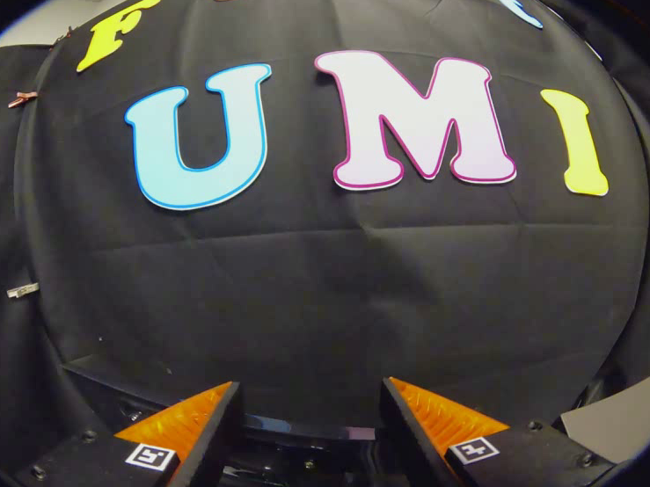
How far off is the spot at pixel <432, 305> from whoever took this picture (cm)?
Approximately 49 centimetres.
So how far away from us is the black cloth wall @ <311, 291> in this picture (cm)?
Approximately 49 centimetres.
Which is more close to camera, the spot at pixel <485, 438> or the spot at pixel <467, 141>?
The spot at pixel <485, 438>.
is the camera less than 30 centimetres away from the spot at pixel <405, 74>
No.
